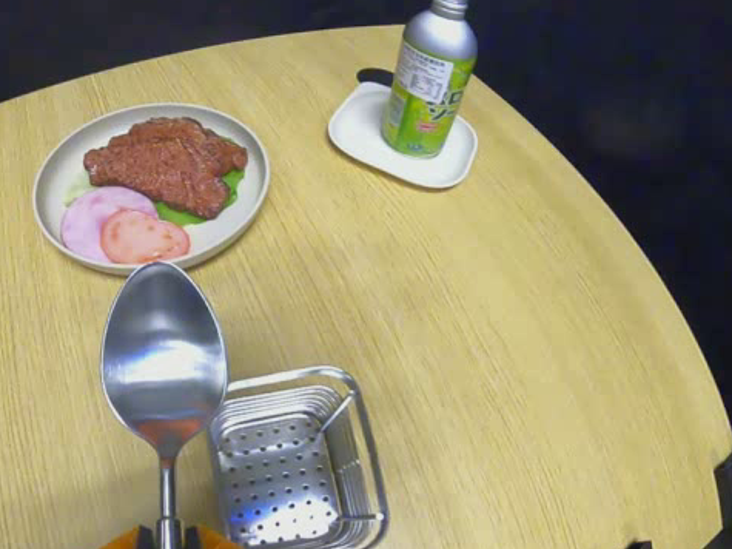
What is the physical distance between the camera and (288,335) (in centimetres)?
35.8

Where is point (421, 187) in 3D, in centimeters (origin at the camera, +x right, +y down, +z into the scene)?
(5.6, -9.1, 46.7)

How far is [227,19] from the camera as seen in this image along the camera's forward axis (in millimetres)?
596

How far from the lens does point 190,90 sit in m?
0.519

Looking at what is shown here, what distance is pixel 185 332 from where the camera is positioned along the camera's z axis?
0.153 meters

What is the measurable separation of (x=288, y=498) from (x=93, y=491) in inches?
5.10

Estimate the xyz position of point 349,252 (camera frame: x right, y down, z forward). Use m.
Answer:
(-0.013, -0.020, 0.409)

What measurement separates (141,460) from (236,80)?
47.5 centimetres

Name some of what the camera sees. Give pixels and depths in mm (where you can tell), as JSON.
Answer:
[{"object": "wire cutlery holder", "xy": [298, 466]}, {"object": "spoon", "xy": [165, 363], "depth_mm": 146}, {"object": "wooden table", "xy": [527, 370], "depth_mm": 386}]

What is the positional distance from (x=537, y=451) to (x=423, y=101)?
32.9 centimetres

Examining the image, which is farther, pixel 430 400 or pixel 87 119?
pixel 87 119

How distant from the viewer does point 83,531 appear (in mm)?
244

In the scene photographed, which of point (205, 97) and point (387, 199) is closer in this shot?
point (387, 199)

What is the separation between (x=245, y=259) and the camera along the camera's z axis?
38.6 cm

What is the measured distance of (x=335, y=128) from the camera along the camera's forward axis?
0.487m

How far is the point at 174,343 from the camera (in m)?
0.150

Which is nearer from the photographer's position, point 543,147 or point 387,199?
point 387,199

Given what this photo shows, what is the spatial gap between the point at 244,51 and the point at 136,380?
583 millimetres
